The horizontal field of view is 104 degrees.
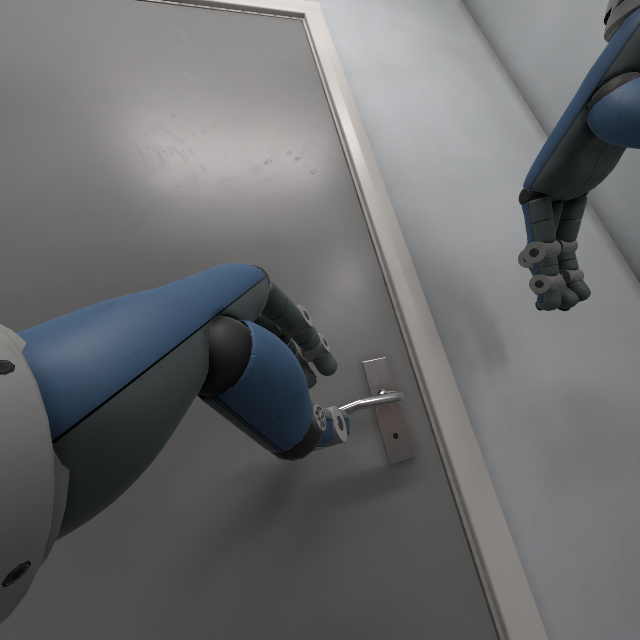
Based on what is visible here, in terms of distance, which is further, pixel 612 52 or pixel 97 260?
pixel 97 260

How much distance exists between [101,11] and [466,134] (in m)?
0.875

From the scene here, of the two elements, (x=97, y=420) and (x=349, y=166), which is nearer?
(x=97, y=420)

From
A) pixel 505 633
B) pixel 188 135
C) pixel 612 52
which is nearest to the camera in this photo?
pixel 612 52

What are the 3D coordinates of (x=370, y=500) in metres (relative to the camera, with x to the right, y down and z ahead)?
(0.068, 0.244, 0.334)

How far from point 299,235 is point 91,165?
1.211 ft

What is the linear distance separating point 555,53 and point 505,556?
3.640 feet

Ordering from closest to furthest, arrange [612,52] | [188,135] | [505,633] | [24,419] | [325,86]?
[24,419], [612,52], [505,633], [188,135], [325,86]

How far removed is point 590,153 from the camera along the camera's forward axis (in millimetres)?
275

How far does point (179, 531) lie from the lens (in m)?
0.291

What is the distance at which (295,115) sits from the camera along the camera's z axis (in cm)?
54.2

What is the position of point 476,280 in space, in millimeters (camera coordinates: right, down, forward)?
(304, -77, 479)

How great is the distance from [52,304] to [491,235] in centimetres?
77.4

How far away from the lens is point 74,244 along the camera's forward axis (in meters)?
0.374

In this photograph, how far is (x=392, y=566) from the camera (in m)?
0.315

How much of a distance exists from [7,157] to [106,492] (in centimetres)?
63.4

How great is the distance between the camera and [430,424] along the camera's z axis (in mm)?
384

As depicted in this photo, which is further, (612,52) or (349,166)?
(349,166)

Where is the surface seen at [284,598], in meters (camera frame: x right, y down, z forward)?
(-0.041, 0.325, 0.288)

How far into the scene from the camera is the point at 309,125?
540 millimetres

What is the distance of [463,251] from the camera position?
1.630 ft

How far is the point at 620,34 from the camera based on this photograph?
0.226 m

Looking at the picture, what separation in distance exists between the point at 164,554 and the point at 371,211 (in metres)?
0.587
